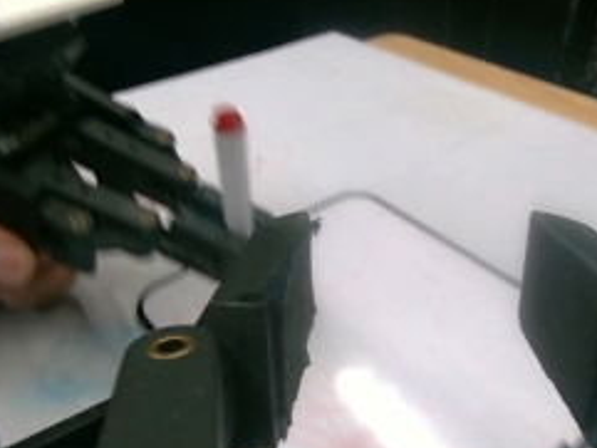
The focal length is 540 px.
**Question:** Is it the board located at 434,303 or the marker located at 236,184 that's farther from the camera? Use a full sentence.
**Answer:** Depth comparison of the board located at 434,303 and the marker located at 236,184: the farther is the board.

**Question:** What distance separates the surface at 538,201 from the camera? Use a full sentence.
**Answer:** The surface at 538,201 appears at a camera distance of 0.339 m.

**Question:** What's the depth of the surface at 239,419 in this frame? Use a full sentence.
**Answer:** The distance between the lens and the surface at 239,419 is 0.078 m.

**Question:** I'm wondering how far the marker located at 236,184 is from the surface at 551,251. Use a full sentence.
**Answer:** The vector from the surface at 551,251 to the marker located at 236,184 has a length of 0.127 m.

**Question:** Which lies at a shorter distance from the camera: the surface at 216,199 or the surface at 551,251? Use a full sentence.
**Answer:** Comparing the surface at 216,199 with the surface at 551,251, the nearer to the camera is the surface at 551,251.

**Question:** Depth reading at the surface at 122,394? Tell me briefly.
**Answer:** The surface at 122,394 sits 0.063 m from the camera.

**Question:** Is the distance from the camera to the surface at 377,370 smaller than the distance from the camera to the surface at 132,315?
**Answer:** Yes

